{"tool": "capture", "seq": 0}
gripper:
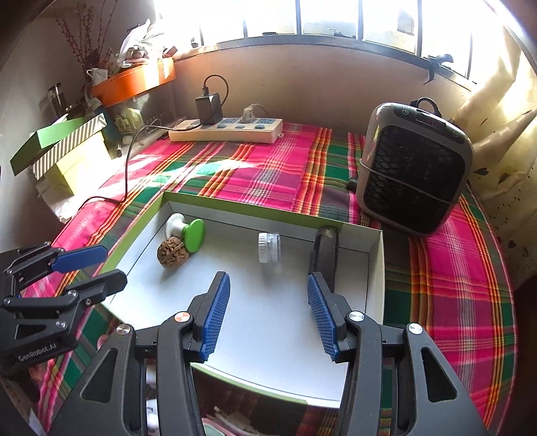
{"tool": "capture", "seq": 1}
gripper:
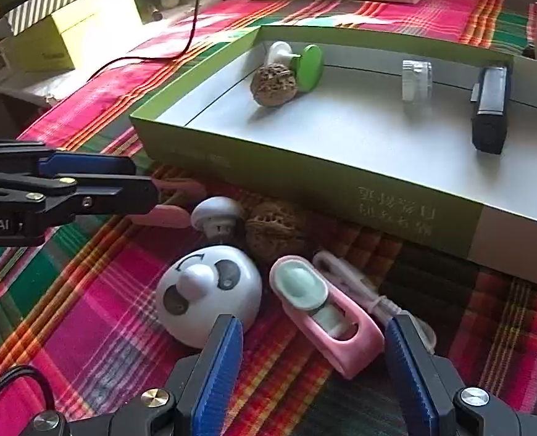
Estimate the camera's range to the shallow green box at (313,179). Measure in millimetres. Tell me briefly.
Roughly 163 mm.
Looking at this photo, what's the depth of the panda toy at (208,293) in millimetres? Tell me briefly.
It's 142 mm away.
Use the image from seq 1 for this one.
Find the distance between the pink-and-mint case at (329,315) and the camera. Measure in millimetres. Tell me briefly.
It's roughly 124 mm from the lens.
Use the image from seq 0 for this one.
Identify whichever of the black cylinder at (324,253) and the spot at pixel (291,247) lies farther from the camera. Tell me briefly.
The spot at pixel (291,247) is further away.
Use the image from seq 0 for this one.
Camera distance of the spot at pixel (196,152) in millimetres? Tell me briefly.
I'd say 362 mm.
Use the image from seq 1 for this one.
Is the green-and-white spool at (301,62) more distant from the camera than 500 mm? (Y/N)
N
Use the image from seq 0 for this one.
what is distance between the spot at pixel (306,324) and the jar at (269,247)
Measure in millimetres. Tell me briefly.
About 71 mm, straight-line.
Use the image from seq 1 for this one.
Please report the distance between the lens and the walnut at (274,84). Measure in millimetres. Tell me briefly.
Around 238 mm.
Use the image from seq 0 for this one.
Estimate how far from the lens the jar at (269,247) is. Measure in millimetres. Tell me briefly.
175 mm or so.
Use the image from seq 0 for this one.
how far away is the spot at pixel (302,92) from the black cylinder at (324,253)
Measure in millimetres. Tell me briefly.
The distance is about 420 mm.
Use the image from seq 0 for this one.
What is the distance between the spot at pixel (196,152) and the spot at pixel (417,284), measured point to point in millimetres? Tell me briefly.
roughly 401 mm
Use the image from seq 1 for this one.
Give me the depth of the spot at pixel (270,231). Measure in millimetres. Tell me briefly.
Looks like 152 mm.
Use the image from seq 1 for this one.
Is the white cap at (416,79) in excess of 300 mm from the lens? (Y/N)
N
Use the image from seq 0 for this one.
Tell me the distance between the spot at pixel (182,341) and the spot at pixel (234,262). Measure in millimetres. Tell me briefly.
Approximately 128 mm.
